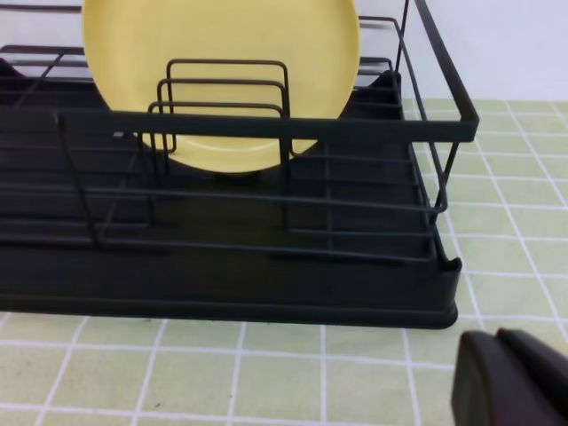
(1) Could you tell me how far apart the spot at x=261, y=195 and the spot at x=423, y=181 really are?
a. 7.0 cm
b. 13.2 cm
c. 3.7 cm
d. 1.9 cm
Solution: b
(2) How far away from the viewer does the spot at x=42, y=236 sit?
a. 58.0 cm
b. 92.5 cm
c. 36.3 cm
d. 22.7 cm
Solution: c
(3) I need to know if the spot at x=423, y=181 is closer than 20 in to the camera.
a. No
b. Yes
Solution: b
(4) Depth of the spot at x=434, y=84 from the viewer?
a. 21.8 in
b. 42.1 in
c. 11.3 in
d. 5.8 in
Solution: a
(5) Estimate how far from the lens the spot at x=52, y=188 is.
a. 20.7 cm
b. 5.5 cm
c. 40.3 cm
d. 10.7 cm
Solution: c
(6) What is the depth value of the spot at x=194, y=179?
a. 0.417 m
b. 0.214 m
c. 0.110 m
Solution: a
